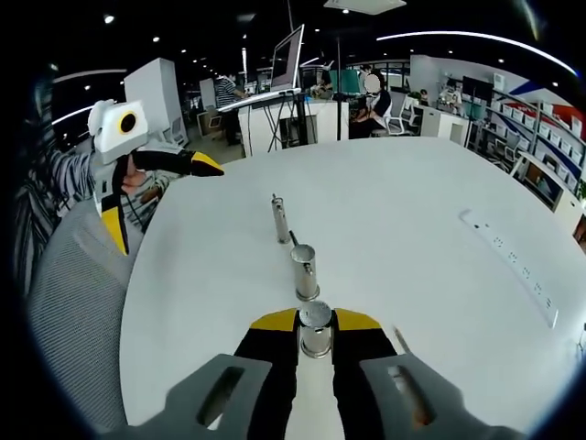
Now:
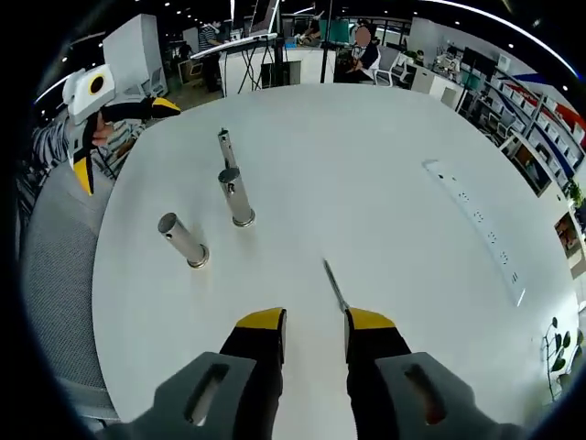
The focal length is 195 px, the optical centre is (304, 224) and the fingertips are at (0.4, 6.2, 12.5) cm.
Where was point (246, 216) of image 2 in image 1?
[313, 291]
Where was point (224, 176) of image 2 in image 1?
[299, 256]
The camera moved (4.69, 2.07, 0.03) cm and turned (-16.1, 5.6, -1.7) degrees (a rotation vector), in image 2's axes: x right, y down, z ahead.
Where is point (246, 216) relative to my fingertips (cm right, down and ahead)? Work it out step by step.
Match in image 1: (313, 291)
Lens distortion: small
Without the rotation = (313, 291) rotated by (16.1, -5.6, 1.7) degrees = (293, 234)
Shift in x = 293 - 246 = 47 px
Pixels from centre = 293 - 304 = -11 px
Depth = (focal length * move right - pixels from centre * move ahead) / shift = (195 * 4.69 - (-11) * 0.03) / 47 = (914.55 - (-0.33)) / 47 = 914.88 / 47 = 19.5 cm
Right of the camera ~ -6.0 cm
Down from the camera ~ -0.8 cm
From the fingertips = (right, down, depth) - fingertips = (-6.0, -0.8, 19.5) - (0.4, 6.2, 12.5) = (-6.4, -7.0, 7.0) cm
Would the fingertips close on that exact spot? no
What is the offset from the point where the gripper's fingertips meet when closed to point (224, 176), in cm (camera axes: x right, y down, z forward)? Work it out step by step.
Match in image 1: (299, 256)
Lens distortion: too large to triangulate
Estimated depth ~ 14.9 cm
Right of the camera ~ -6.7 cm
Down from the camera ~ -4.0 cm
From the fingertips = (right, down, depth) - fingertips = (-6.7, -4.0, 14.9) - (0.4, 6.2, 12.5) = (-7.1, -10.2, 2.4) cm
Would the fingertips close on that exact spot? no
